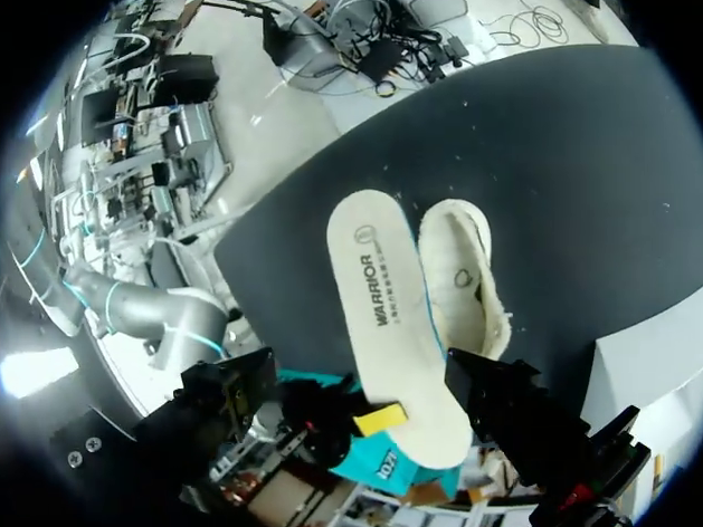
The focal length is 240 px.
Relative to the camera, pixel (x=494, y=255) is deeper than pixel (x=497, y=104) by 2.7 inches.
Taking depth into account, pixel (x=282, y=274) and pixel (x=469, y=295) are 13.4 inches apart.
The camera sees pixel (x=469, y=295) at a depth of 10.4 inches.
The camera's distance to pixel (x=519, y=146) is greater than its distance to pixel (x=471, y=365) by 3.9 inches.
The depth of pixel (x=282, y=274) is 17.8 inches.
